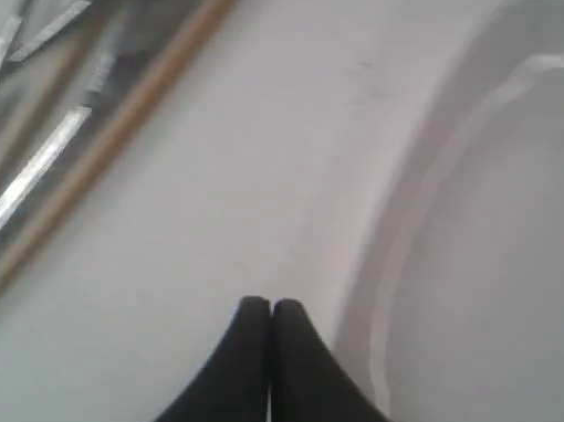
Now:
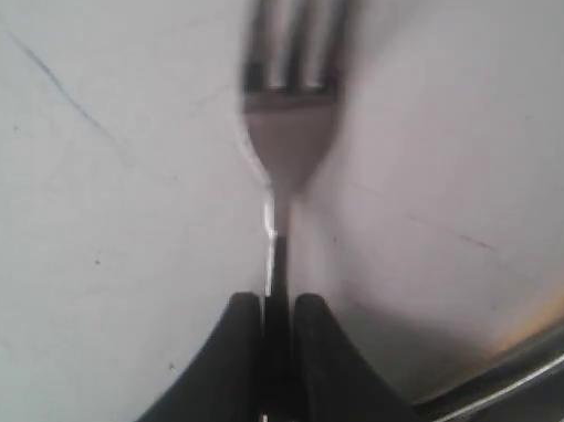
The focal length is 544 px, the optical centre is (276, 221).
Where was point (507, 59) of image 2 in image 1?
out of view
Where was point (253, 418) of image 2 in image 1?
on the gripper
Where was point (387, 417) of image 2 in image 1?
on the gripper
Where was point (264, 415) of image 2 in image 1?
on the gripper
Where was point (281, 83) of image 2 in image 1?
out of view
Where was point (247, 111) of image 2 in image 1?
out of view
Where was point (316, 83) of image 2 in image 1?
out of view
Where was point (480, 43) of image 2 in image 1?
out of view
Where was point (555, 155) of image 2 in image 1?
out of view
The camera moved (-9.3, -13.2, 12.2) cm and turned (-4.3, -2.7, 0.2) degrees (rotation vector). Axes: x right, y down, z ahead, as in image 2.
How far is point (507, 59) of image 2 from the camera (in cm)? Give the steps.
Same point in image 1: out of view, so can't triangulate
Depth by eye ≈ 12.6 cm
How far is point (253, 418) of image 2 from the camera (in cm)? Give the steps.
Same point in image 1: it moves with the camera, so can't triangulate
Depth by eye ≈ 9.8 cm
